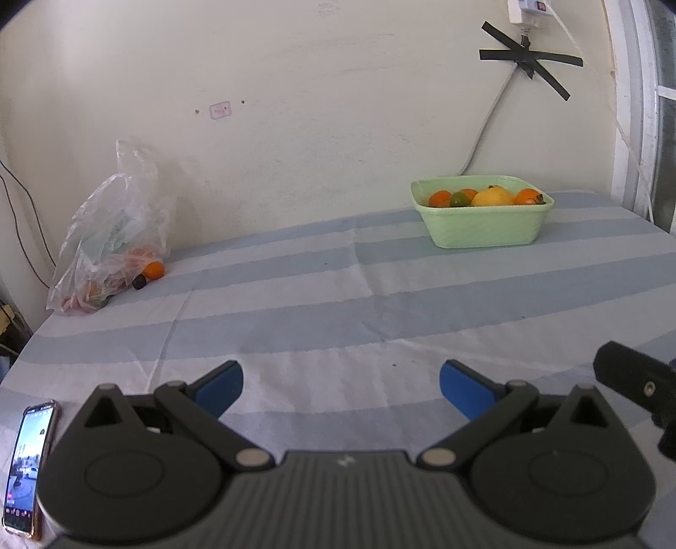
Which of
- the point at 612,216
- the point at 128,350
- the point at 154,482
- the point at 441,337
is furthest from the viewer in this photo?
the point at 612,216

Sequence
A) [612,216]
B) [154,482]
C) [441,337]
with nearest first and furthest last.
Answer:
[154,482], [441,337], [612,216]

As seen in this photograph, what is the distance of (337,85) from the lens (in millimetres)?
390

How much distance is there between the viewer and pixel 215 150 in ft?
1.42

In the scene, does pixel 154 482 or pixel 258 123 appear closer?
pixel 154 482

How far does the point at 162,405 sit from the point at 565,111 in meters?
0.66

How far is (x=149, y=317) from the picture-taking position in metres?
0.33

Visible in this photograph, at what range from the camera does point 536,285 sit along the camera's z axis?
0.858 ft

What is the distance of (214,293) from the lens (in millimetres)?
350

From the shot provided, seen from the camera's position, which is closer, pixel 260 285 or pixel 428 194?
pixel 260 285

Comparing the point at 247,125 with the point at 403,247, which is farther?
the point at 247,125

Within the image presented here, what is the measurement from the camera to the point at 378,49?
1.175ft

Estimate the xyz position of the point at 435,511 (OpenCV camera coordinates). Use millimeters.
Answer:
(15, 38, 43)

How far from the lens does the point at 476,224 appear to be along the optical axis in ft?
1.04

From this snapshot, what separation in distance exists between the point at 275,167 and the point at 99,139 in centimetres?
34.7

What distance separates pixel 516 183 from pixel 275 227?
39.1 centimetres

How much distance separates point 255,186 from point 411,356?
1.249 ft

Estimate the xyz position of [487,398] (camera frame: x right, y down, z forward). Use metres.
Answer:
(0.049, 0.038, 0.097)

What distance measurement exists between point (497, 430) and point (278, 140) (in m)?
0.47

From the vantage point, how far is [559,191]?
1.515 feet

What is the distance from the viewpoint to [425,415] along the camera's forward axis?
182mm

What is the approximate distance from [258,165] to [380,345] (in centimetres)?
36.1

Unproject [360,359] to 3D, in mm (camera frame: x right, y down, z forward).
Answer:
(10, 52, 231)
